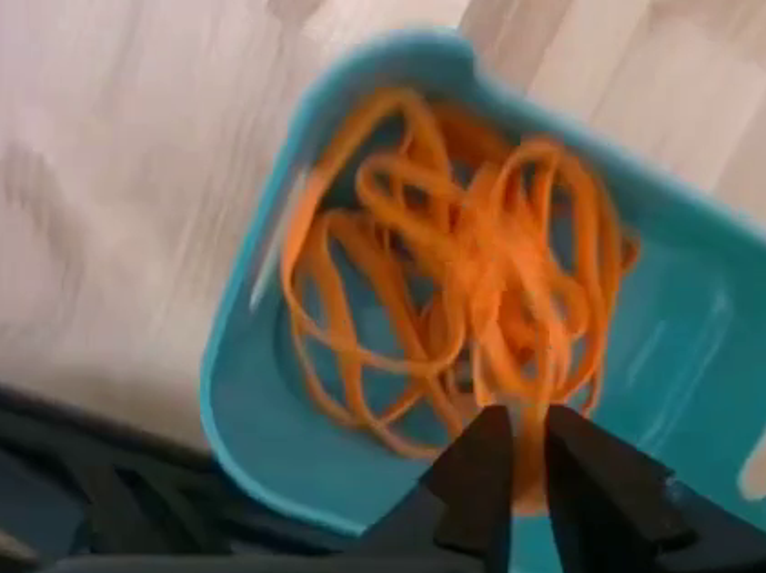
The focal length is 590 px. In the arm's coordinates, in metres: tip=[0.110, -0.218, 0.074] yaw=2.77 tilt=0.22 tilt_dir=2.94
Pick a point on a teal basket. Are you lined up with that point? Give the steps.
Teal basket: at (735, 346)
Where the gripper would land: (466, 349)
Offset right in the picture ≈ 0.093 m
Offset up in the picture ≈ -0.012 m
Picture right, in the arm's axes = (cos(yaw), sin(yaw)) = (cos(2.77), sin(2.77)) = (-0.932, 0.363)
Picture up, in the arm's axes = (-sin(yaw), cos(yaw)) = (-0.363, -0.932)
Move = offset right × picture right + offset up × picture up = 0.093 × (-0.932, 0.363) + (-0.012) × (-0.363, -0.932) = (-0.082, 0.045) m
Goal = tip + move = (0.110, -0.218) + (-0.082, 0.045) = (0.028, -0.173) m
Length of the move = √((-0.082)² + 0.045²) = 0.094 m
Lined up (within 0.02 m)? 0.094 ≥ 0.02, so no
